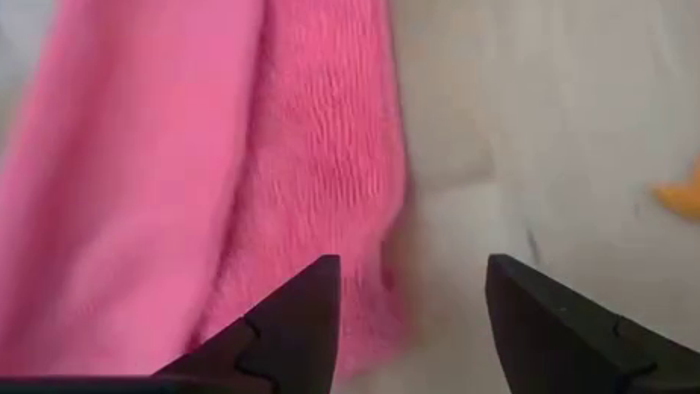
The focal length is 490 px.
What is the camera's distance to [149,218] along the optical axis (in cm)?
17.8

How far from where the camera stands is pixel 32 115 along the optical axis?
18.9 centimetres

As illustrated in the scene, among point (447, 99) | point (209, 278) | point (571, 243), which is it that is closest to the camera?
point (571, 243)

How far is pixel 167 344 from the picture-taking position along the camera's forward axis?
16.5 cm

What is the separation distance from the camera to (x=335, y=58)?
15.6 centimetres

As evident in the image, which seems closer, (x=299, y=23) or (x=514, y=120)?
(x=514, y=120)

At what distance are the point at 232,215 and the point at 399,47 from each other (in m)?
0.08

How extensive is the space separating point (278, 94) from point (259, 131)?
14 millimetres

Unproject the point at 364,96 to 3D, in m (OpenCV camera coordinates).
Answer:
(0.005, -0.031, 0.149)

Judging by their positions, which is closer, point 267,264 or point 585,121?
point 585,121

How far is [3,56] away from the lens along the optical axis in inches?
10.02

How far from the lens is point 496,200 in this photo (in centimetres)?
12.5

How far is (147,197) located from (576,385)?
6.10 inches

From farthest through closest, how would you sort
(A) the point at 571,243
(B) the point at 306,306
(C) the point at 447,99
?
1. (C) the point at 447,99
2. (A) the point at 571,243
3. (B) the point at 306,306

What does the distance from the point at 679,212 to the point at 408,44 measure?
86mm

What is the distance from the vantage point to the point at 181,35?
18.5 centimetres

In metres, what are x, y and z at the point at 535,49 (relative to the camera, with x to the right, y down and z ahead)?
(0.050, -0.040, 0.128)

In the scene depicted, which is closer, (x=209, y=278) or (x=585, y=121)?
(x=585, y=121)

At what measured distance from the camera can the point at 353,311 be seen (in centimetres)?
13.6

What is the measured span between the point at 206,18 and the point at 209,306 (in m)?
0.10

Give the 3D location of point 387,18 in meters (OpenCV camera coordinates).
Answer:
(0.012, -0.056, 0.151)

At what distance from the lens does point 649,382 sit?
0.06 meters

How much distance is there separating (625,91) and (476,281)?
0.195ft
